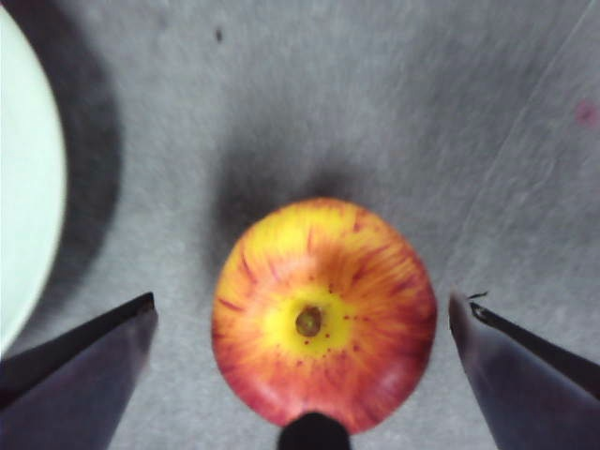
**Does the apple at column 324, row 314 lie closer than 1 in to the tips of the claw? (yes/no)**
yes

